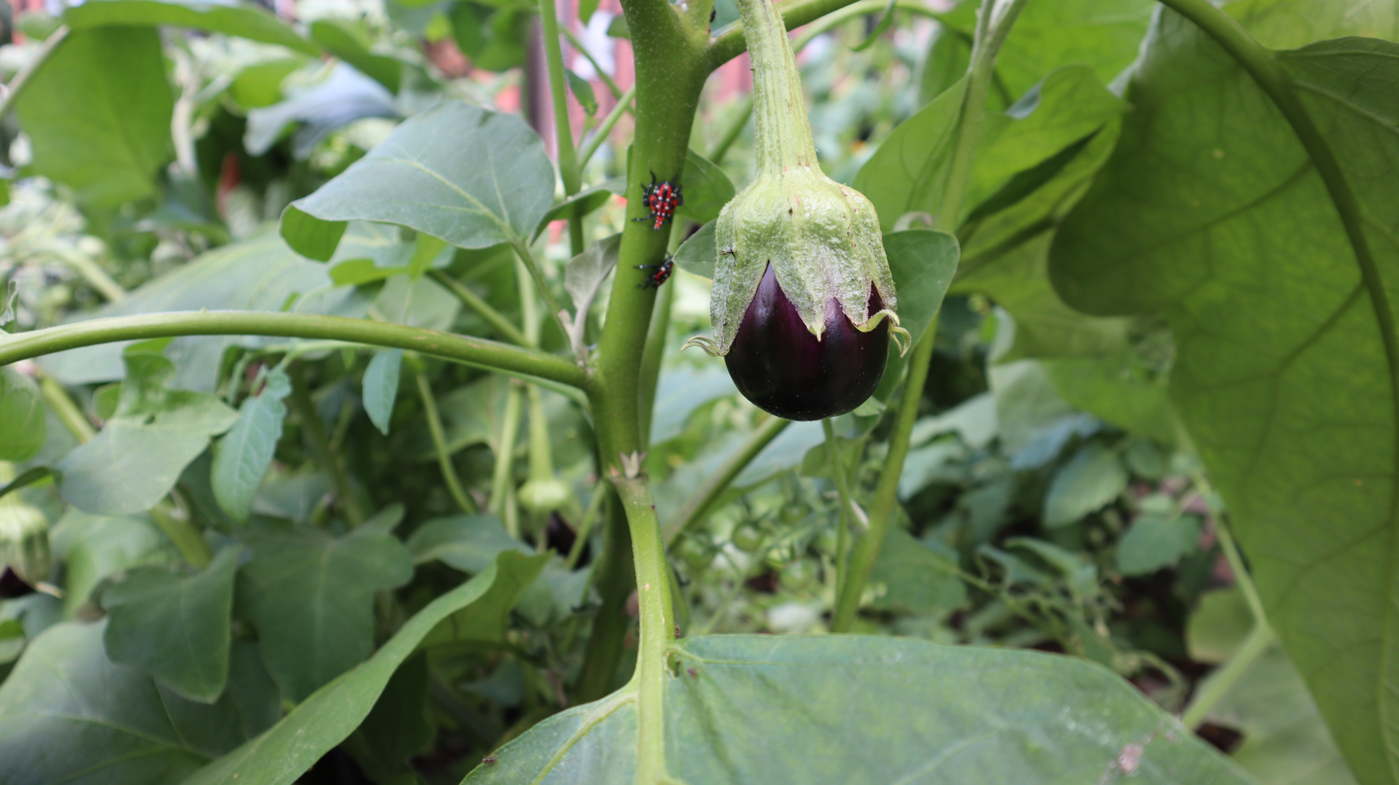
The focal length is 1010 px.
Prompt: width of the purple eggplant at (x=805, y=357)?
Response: 3.4 cm

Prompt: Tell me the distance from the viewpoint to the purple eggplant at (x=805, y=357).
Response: 22.2 cm

